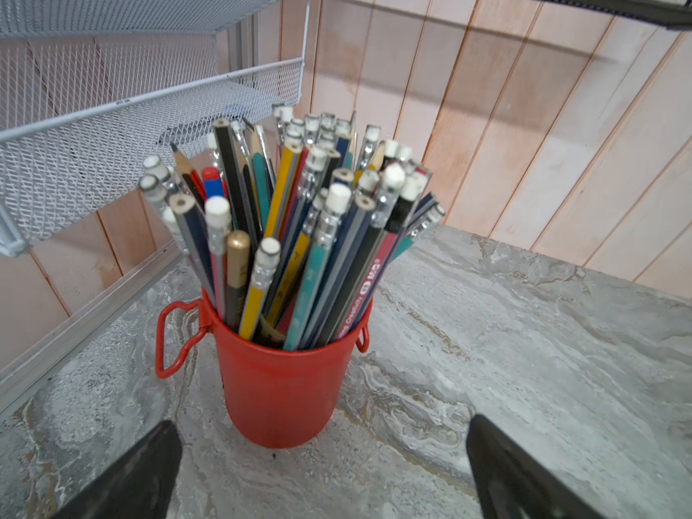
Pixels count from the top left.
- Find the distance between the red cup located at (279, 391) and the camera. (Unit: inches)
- 5.9 inches
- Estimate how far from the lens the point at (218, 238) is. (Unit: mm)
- 89 millimetres
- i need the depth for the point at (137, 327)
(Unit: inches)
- 9.5 inches
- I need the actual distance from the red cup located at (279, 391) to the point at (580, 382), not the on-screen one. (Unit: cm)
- 29.8 centimetres
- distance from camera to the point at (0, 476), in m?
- 0.155 metres
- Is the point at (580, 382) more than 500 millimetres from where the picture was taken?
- no
